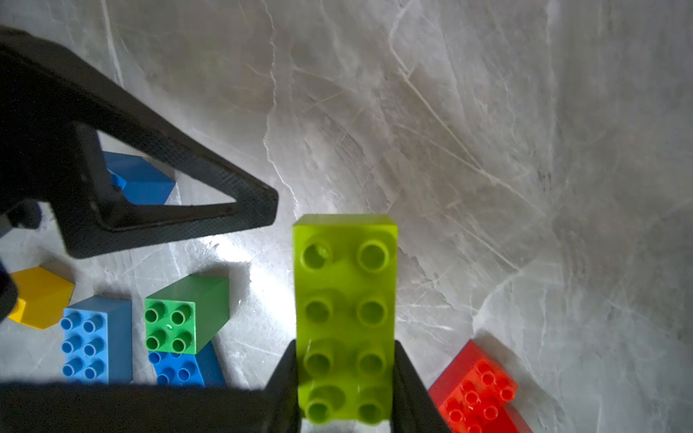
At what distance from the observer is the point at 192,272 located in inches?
7.21

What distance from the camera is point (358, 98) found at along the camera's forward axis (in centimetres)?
16.5

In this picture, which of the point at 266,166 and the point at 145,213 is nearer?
the point at 145,213

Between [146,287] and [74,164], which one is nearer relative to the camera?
[74,164]

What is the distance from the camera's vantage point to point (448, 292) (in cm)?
17.7

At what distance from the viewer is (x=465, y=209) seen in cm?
17.0

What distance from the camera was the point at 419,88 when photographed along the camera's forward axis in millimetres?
163

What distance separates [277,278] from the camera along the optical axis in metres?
0.181

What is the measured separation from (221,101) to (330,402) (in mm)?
178

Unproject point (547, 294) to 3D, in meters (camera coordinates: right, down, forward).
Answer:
(0.144, 0.052, 0.174)

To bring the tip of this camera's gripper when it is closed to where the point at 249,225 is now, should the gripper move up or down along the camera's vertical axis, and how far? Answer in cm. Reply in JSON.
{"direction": "up", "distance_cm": 4.7}

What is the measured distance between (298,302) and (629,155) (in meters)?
0.230

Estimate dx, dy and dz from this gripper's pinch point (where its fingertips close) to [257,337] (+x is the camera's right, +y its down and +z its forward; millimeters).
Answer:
(-67, 36, 91)

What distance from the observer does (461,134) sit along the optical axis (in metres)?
0.165

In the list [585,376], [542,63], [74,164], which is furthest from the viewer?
[585,376]

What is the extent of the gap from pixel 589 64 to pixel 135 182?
293 millimetres

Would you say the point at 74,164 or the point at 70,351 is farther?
the point at 70,351

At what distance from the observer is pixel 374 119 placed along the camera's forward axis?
0.166m

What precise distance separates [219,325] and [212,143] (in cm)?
12.0

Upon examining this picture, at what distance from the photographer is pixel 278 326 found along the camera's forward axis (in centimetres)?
18.5

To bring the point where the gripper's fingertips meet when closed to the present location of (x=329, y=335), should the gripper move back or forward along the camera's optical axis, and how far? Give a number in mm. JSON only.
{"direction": "back", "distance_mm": 18}

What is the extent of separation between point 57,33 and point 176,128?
0.191 meters

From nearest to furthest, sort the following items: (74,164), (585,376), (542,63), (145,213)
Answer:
1. (74,164)
2. (145,213)
3. (542,63)
4. (585,376)

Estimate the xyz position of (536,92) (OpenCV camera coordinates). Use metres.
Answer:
(0.126, -0.075, 0.160)

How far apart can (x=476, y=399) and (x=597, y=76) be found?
0.212 m

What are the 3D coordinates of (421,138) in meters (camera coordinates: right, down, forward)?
(0.052, -0.049, 0.166)

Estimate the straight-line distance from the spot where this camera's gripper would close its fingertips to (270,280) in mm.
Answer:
103
